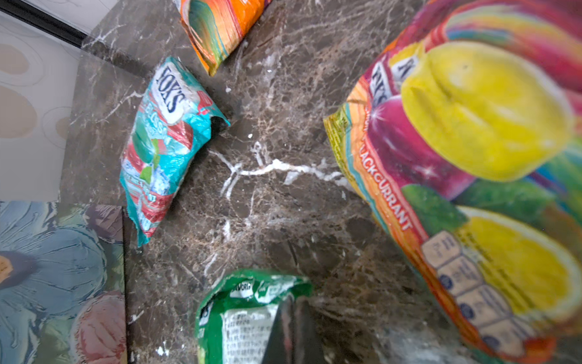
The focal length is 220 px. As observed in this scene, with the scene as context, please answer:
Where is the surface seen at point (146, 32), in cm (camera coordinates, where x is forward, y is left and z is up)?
(33.4, 21.5, 20.9)

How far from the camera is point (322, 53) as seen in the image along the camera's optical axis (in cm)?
15.7

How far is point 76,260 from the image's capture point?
0.24 meters

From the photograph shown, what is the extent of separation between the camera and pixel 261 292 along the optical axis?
0.10 m

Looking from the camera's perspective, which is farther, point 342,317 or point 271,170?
point 271,170

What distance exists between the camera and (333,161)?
14.2cm

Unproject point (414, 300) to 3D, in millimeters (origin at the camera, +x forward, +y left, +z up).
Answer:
(108, -62, -55)

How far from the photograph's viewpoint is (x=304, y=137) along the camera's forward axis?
15.6 cm

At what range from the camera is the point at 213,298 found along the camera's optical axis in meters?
0.12

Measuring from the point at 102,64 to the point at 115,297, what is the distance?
16.44 inches

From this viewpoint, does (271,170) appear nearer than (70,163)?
Yes

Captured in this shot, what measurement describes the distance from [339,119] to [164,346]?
25.9 centimetres

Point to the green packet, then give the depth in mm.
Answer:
[231,318], 107 mm

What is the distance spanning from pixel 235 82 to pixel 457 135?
18.6 cm

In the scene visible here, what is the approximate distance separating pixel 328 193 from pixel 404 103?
7.0 cm

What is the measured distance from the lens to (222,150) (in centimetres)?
20.4

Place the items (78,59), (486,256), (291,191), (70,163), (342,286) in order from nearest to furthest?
(486,256) → (342,286) → (291,191) → (70,163) → (78,59)

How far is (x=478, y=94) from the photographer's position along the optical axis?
0.217 ft
